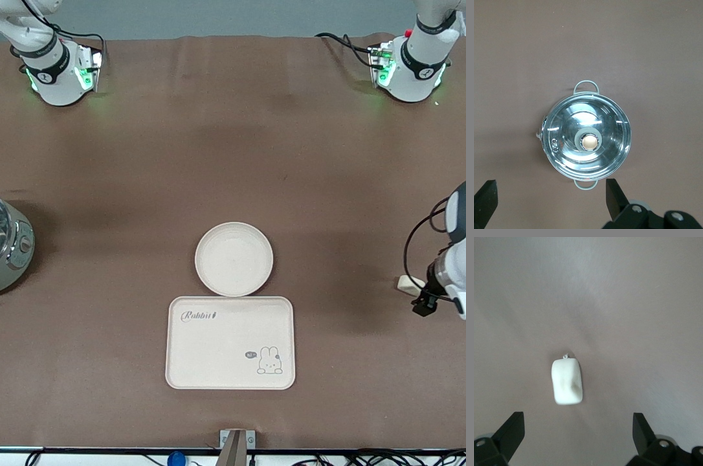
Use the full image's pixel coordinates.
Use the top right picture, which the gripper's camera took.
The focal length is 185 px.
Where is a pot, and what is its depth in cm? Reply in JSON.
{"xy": [589, 138], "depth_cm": 45.2}
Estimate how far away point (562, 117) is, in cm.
59.3
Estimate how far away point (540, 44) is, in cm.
61.0
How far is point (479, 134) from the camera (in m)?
0.630
